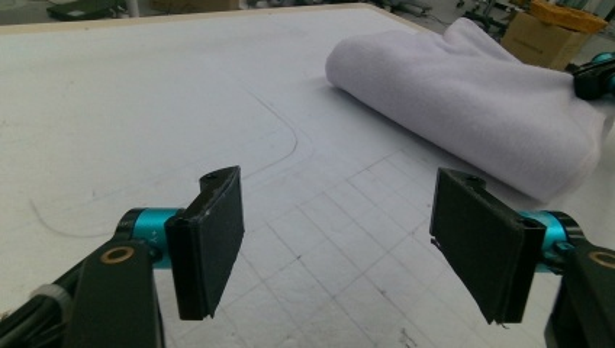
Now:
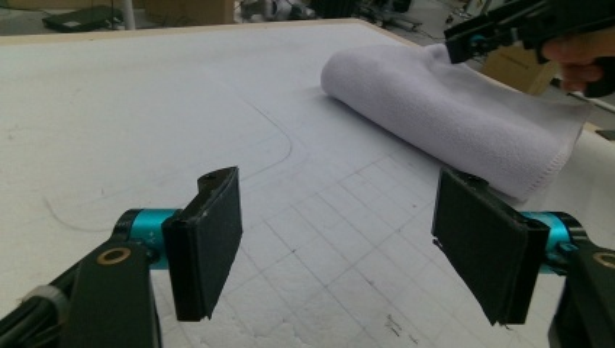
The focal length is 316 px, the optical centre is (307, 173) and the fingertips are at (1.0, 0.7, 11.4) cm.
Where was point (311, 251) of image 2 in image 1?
[317, 257]
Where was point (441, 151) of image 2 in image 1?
[457, 148]
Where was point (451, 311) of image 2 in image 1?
[471, 324]
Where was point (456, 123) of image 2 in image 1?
[471, 121]
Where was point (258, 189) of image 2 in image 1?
[261, 188]
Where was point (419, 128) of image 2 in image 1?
[432, 122]
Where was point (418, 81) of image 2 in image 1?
[428, 73]
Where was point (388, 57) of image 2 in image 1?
[396, 44]
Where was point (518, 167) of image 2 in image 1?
[541, 168]
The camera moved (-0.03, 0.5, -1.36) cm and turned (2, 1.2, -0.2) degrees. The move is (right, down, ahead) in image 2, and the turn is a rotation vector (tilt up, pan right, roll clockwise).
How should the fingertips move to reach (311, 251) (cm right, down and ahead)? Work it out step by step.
Match in image 1: (317, 257)
Lens distortion: small
With the camera's turn undone = (317, 257) rotated by (-2, -1.2, 0.2) degrees = (310, 269)
Disparity in y = 269 - 251 = 18 px
Pixels from centre = 269 - 173 = 96 px
Depth = (focal length * move down - pixels from centre * move ahead) / disparity = (316 * 0.5 - 96 * (-1.36)) / 18 = (158 - (-130.56)) / 18 = 288.56 / 18 = 16.0 cm
Right of the camera = (x - centre x) * depth / focal length = (311 - 307) * 16.0 / 316 = 0.2 cm
Down from the camera = (y - centre y) * depth / focal length = (251 - 173) * 16.0 / 316 = 3.9 cm
From the fingertips = (right, down, depth) - fingertips = (0.2, 3.9, 16.0) - (1.0, 0.7, 11.4) = (-0.8, 3.2, 4.6) cm
Between the fingers? no
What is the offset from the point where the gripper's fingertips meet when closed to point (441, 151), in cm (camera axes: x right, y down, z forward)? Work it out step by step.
Match in image 1: (457, 148)
Lens distortion: small
With the camera's turn undone = (457, 148) rotated by (-2, -1.2, 0.2) degrees = (449, 160)
Disparity in y = 160 - 151 = 9 px, too small to triangulate
Depth: about 22.5 cm
Right of the camera = (x - centre x) * depth / focal length = (441 - 307) * 22.5 / 316 = 9.5 cm
Down from the camera = (y - centre y) * depth / focal length = (151 - 173) * 22.5 / 316 = -1.6 cm
From the fingertips = (right, down, depth) - fingertips = (9.5, -1.6, 22.5) - (1.0, 0.7, 11.4) = (8.5, -2.3, 11.1) cm
Between the fingers? no
